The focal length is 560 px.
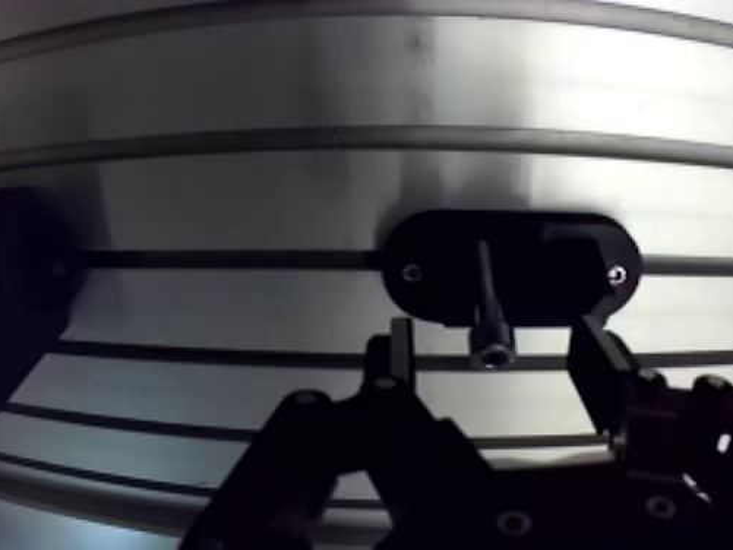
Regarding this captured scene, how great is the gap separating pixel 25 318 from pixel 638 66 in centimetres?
27.0

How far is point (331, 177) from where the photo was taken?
210 mm

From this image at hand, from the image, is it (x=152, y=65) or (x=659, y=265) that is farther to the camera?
(x=659, y=265)

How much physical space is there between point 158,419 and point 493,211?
7.86 inches

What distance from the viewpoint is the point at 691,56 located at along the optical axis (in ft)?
0.571

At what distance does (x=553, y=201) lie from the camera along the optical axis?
207 millimetres

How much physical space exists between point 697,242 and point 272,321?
187mm

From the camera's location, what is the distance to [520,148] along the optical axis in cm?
20.3

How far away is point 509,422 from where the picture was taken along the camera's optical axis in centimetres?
25.9

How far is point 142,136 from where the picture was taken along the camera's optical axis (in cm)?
21.2

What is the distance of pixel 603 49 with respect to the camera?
178mm

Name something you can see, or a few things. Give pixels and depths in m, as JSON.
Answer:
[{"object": "bolt", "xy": [487, 299], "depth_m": 0.186}]

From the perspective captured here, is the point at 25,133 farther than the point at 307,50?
Yes

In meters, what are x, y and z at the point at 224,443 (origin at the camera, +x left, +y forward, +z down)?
(0.075, 0.281, 0.089)

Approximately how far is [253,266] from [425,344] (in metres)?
0.080

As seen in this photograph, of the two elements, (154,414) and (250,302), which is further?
(154,414)

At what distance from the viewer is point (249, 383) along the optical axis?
0.260m

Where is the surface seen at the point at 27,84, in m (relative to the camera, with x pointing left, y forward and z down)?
(0.146, 0.199, -0.082)
